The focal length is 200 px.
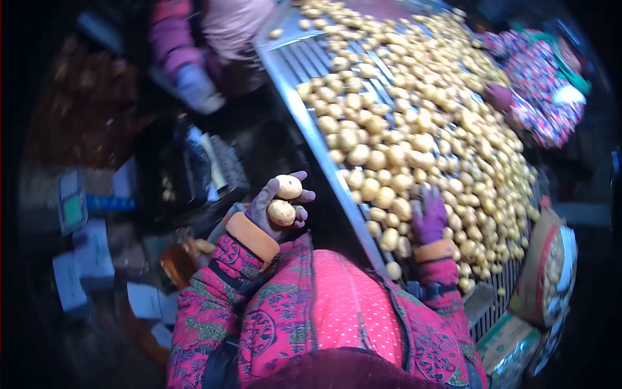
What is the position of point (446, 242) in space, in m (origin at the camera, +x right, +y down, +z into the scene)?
(0.267, 0.096, 0.357)

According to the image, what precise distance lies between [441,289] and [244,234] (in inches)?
16.43

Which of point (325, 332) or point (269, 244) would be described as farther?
point (269, 244)

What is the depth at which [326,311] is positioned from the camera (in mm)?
223

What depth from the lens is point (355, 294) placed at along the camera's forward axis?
0.264 m

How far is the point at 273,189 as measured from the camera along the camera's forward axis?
330 mm

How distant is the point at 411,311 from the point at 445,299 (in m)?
0.175

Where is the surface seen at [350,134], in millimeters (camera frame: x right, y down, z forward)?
(66, -143, 434)

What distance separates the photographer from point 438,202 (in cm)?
42.7

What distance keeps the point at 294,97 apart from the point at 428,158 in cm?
37.3

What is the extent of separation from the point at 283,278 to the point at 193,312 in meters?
0.161

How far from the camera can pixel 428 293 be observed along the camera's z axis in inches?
14.10

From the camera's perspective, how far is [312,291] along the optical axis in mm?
253

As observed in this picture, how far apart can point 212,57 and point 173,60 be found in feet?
1.099

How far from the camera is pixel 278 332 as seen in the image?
6.77 inches

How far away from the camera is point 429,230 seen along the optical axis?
15.79 inches

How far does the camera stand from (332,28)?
1.599ft

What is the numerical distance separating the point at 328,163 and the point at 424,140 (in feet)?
0.897

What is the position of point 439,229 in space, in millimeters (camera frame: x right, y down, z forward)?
(278, 74, 407)
